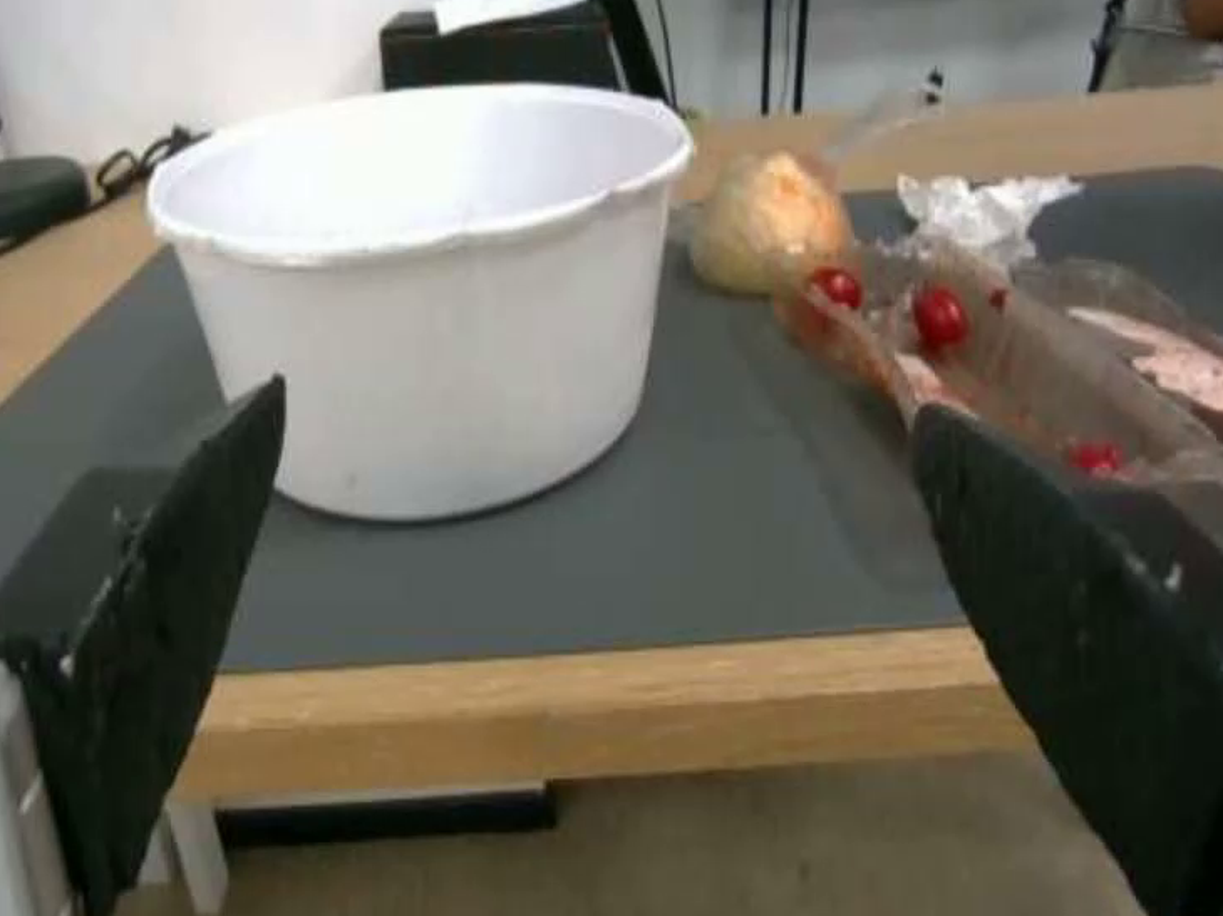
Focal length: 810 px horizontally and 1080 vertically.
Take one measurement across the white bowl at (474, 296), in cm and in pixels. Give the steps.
Real size: about 16.7 cm
Edges: (204, 335), (658, 270)
Apparent size = sqrt((658 - 204)^2 + (335 - 270)^2) = 459 px
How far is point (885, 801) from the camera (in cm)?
122.0
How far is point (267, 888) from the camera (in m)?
1.140
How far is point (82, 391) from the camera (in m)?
0.401
